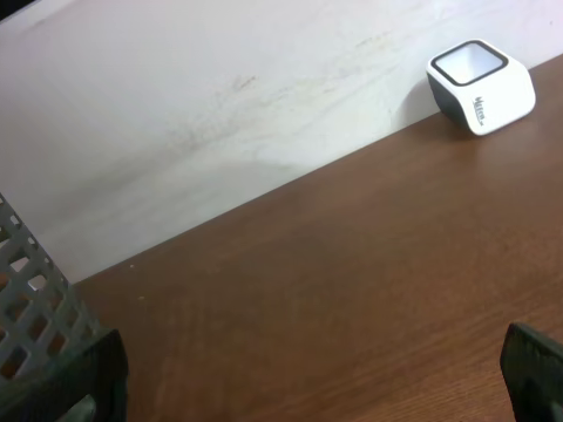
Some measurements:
1. What's the distance from my viewpoint to the spot at pixel (140, 77), in centimeters? Tell me briefly.
Looks like 56.7 cm.
2. how far is the spot at pixel (157, 361) from the spot at pixel (140, 77) in real life
[centimeters] Tell me briefly.
Around 38.9 cm.
3. I want to know how far the spot at pixel (163, 274) is from the camera. [centimeters] Tell me briefly.
The spot at pixel (163, 274) sits about 58.4 cm away.
4. Work out which of the spot at pixel (283, 340) and the spot at pixel (344, 58) is closer to the camera. Tell me briefly.
It looks like the spot at pixel (283, 340) is nearer.
5. Say the depth of the spot at pixel (157, 361). [centimeters] Tell me briefly.
Its depth is about 41.7 cm.
6. Hey, which is nearer the camera, the spot at pixel (195, 387) or the spot at pixel (163, 165)? Tell me briefly.
The spot at pixel (195, 387), I think.
7. Give the 3D distance separating the spot at pixel (283, 340) and the spot at pixel (163, 165). [centimeters] Tell me briefly.
Around 38.8 cm.
